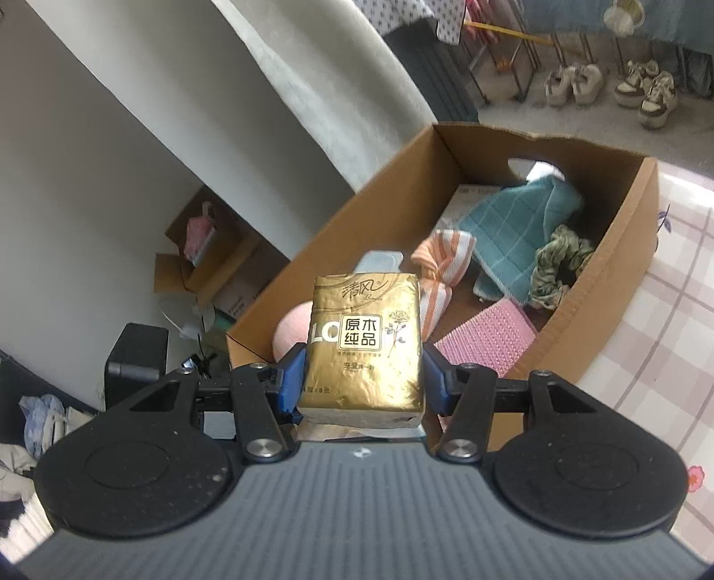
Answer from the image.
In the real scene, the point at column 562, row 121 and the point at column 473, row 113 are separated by 35.8 cm, point to point.
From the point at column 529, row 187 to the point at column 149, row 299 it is 154.9 cm.
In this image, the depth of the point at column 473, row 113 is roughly 111.4 cm.
